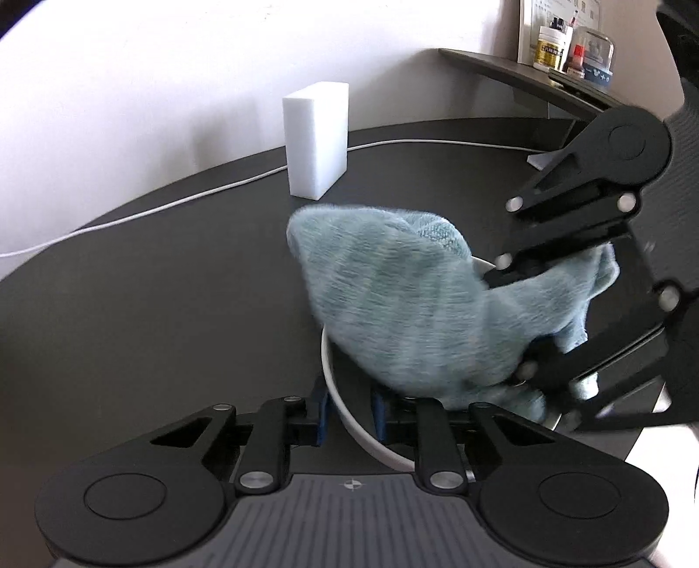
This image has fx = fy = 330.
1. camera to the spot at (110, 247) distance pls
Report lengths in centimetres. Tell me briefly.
About 24.6 cm from the camera.
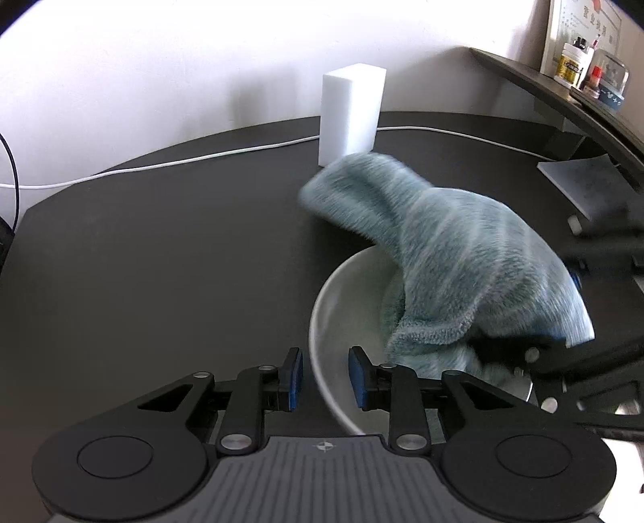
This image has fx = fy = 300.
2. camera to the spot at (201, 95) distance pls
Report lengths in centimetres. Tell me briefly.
About 27.7 cm from the camera.
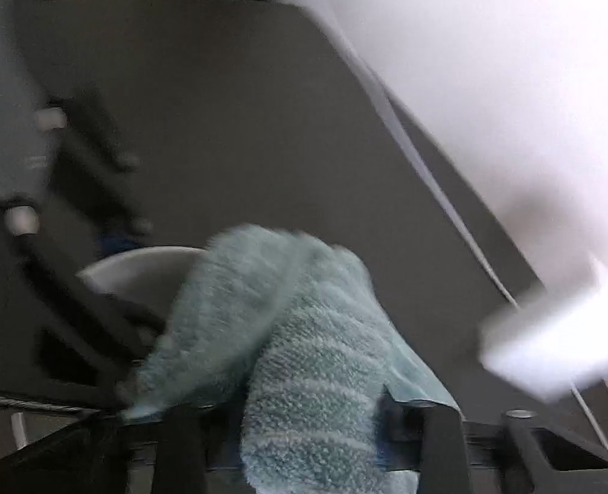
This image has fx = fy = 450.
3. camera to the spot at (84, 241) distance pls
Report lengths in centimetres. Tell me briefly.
About 21.7 cm from the camera.
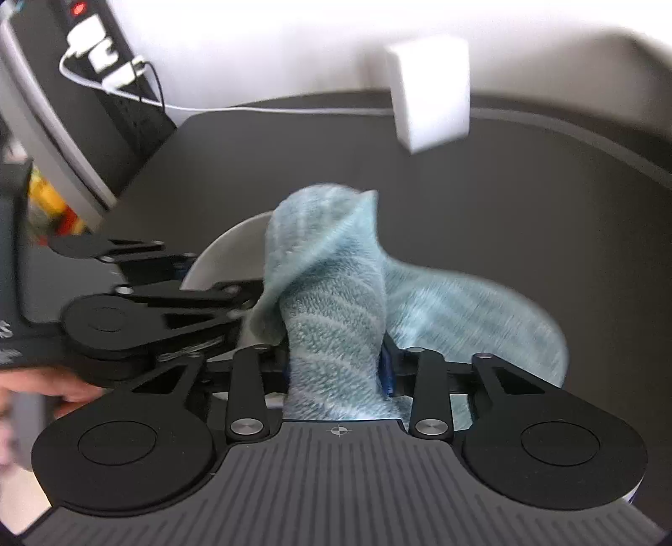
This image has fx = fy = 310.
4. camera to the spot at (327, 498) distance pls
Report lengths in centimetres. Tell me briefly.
About 4.2 cm from the camera.
